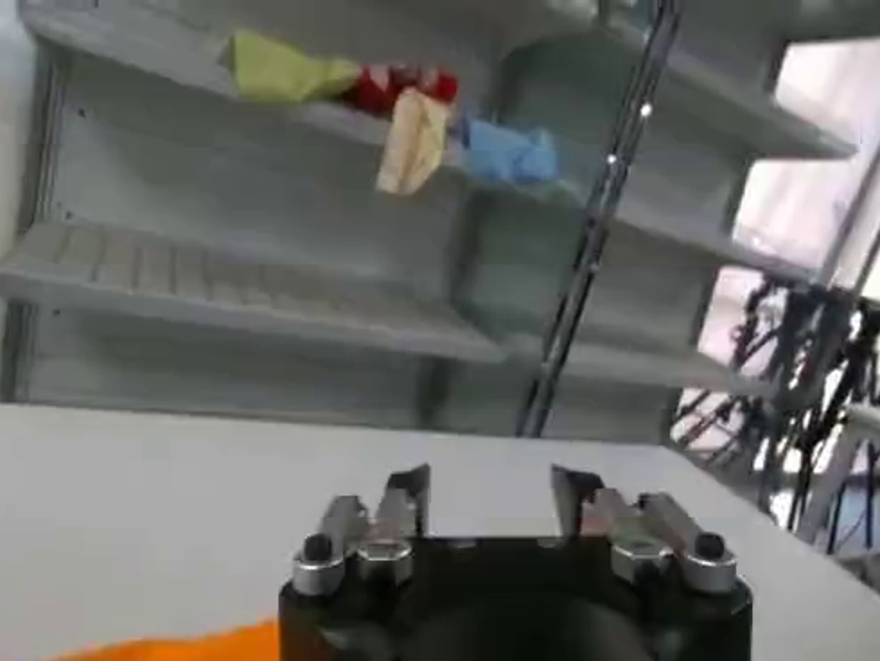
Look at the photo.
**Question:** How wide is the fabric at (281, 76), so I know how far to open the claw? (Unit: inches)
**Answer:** Roughly 3 inches.

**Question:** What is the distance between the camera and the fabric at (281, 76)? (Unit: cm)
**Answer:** Close to 88 centimeters.

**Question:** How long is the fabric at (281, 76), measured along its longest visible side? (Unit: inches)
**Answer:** around 6 inches

